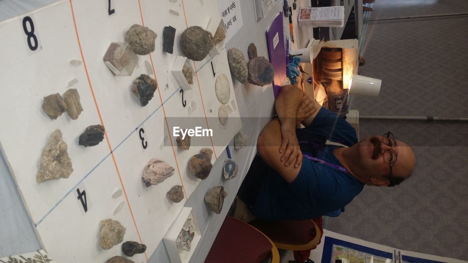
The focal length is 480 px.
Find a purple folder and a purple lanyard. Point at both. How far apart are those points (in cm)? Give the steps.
Purple folder: at (276, 51), depth ≈ 167.2 cm
Purple lanyard: at (327, 164), depth ≈ 167.7 cm
Offset across the image ≈ 43.6 cm
Depth offset = 167.7 - 167.2 = 0.5 cm
Distance = √(offset across the image² + depth offset²) = √(43.6² + 0.5²) = 43.6 cm
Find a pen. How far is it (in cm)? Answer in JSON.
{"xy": [291, 23], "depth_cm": 187.8}
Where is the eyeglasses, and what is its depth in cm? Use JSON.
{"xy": [389, 151], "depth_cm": 164.5}
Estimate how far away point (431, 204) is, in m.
2.50
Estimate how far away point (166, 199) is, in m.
1.03
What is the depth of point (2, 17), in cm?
77.4
